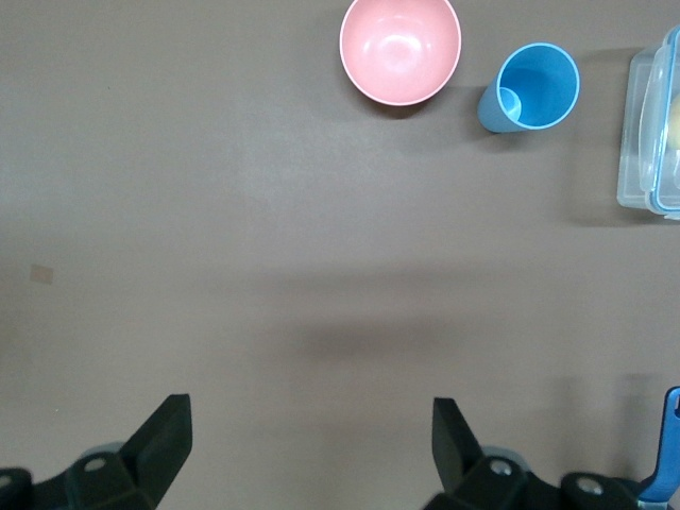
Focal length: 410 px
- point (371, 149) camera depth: 521 mm.
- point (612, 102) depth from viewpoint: 510 mm.
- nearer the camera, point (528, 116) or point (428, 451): Point (528, 116).
